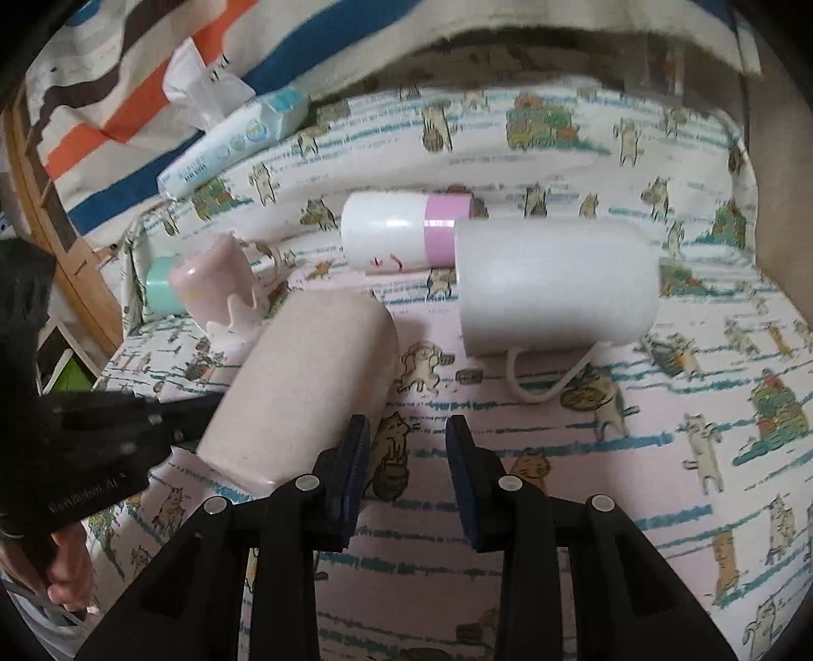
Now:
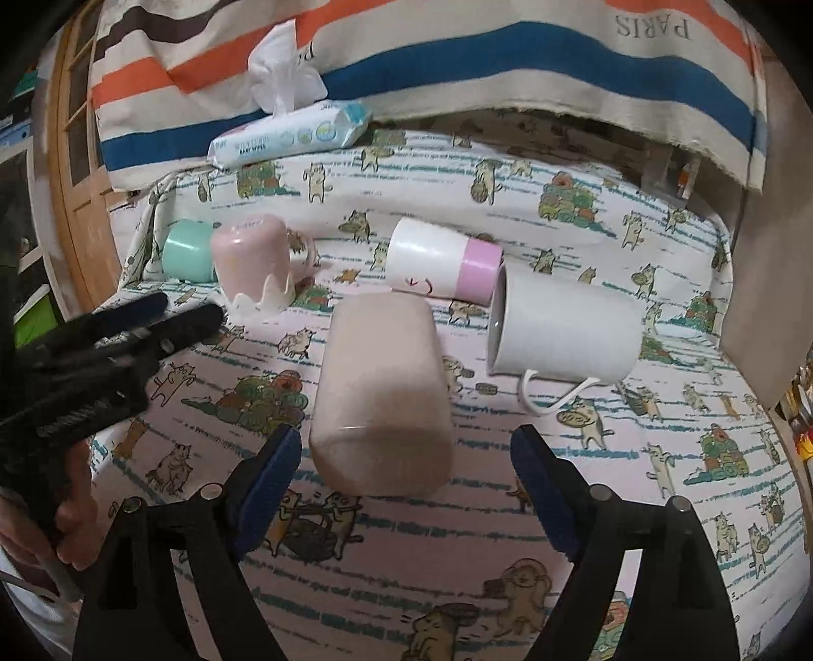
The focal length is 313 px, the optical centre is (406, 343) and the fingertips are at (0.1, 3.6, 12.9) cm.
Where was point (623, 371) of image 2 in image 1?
[638, 324]
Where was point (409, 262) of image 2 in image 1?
[365, 241]
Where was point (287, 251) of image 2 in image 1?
[247, 265]
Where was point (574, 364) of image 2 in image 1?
[569, 328]
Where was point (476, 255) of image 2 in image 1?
[440, 214]
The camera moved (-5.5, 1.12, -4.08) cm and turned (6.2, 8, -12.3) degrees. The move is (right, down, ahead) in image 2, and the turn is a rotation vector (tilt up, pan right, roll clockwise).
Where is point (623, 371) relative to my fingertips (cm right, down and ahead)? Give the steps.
Match in image 1: (638, 324)
Lens distortion: too large to triangulate
Depth by eye ≈ 19.2 cm
Right of the camera ≈ 16.2 cm
Down from the camera ≈ 2.1 cm
From the fingertips = (right, down, depth) - fingertips = (16.2, 2.1, 19.2) - (0.1, 3.6, 12.9) = (16.1, -1.5, 6.3) cm
Would the fingertips close on that exact spot? no
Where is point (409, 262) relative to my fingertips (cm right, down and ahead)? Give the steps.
Match in image 1: (365, 241)
Lens distortion: small
Without the rotation = (365, 241) rotated by (-6.2, -8, 12.3) degrees = (341, 264)
Parallax in x = 341 - 409 = -68 px
Pixels from centre = 341 - 406 = -65 px
Depth = (focal length × move right - pixels from centre × move ahead) / parallax = (313 × (-5.5) - (-65) × (-4.08)) / (-68) = (-1721.5 - 265.2) / (-68) = -1986.7 / (-68) = 29.2 cm
Right of the camera ≈ 0.3 cm
Down from the camera ≈ -7.7 cm
From the fingertips = (right, down, depth) - fingertips = (0.3, -7.7, 29.2) - (0.1, 3.6, 12.9) = (0.2, -11.3, 16.3) cm
Would the fingertips close on that exact spot? no
